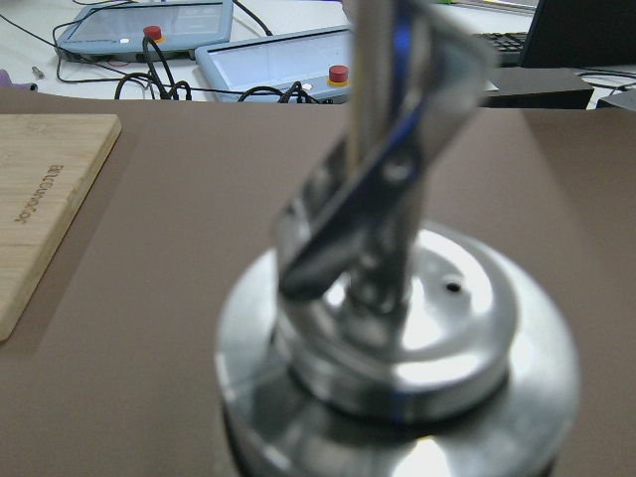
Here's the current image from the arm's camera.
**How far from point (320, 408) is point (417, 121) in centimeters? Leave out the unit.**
7.1

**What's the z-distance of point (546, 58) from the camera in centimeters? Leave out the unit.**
49.3

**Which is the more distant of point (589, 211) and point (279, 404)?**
point (589, 211)

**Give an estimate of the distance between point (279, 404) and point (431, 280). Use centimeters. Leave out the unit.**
5.2

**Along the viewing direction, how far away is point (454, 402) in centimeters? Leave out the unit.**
10.6

